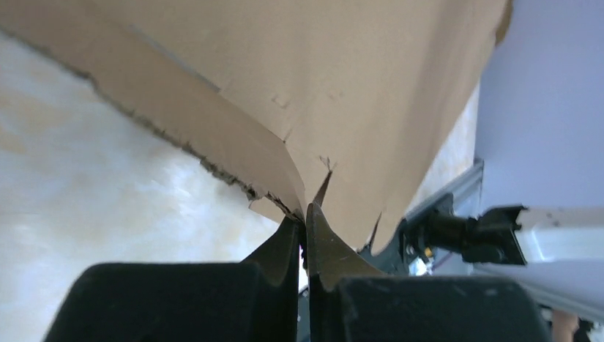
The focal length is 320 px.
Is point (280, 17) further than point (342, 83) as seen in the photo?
No

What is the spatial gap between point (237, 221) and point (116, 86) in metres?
0.13

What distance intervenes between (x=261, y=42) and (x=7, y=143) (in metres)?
0.16

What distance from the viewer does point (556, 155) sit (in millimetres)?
654

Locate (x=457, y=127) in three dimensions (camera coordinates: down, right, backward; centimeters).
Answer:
(-8.2, 29.6, -59.6)

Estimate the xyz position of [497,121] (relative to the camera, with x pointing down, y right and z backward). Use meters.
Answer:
(-0.114, 0.448, -0.714)

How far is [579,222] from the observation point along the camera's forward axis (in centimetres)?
37.7

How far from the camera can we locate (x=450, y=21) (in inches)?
16.21

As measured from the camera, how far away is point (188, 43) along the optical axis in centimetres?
20.6

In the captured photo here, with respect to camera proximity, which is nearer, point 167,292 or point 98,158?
point 167,292

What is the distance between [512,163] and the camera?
0.72m

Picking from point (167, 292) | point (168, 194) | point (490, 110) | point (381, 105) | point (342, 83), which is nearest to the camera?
point (167, 292)

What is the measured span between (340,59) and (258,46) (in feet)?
0.28

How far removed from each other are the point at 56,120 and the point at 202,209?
10.7 cm

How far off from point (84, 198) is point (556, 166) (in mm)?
821

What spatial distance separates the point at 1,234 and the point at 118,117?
0.270 ft

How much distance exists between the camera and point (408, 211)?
19.69 inches

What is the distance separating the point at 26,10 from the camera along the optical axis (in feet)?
0.51

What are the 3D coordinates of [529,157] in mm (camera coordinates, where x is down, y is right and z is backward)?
(-29, 506, -689)

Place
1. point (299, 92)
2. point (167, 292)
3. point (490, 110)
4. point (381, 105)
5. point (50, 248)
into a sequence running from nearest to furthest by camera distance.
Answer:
point (167, 292) < point (50, 248) < point (299, 92) < point (381, 105) < point (490, 110)

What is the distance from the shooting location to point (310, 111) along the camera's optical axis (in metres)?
0.27

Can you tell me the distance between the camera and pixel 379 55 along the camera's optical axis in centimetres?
31.4

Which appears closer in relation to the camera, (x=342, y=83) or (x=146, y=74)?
(x=146, y=74)
